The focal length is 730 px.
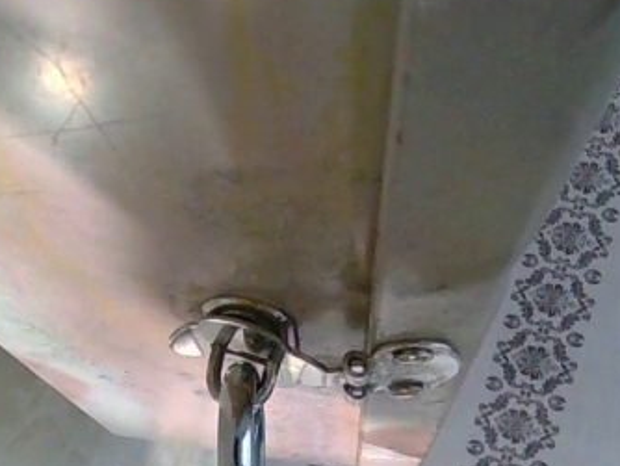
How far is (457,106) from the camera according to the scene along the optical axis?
5.8 centimetres

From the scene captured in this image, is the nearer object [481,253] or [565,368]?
[481,253]

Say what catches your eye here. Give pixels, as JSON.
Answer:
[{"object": "pink tin", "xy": [21, 65]}]

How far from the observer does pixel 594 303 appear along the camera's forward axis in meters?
0.686

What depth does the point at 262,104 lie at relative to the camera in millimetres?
63

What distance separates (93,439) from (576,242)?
0.541m

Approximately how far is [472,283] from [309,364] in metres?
0.033

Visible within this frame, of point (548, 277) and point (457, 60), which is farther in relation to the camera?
point (548, 277)

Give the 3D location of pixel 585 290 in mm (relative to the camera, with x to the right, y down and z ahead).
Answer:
(249, 53, 690)

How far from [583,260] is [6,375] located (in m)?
0.597

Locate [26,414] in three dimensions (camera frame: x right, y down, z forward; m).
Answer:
(-0.090, 0.058, 0.221)

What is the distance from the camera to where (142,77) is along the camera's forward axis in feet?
0.205

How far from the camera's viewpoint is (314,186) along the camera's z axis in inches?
2.76

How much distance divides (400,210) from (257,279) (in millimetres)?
24

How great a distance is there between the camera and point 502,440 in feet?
2.189

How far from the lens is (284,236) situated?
3.09 inches

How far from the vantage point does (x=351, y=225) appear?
0.074 m
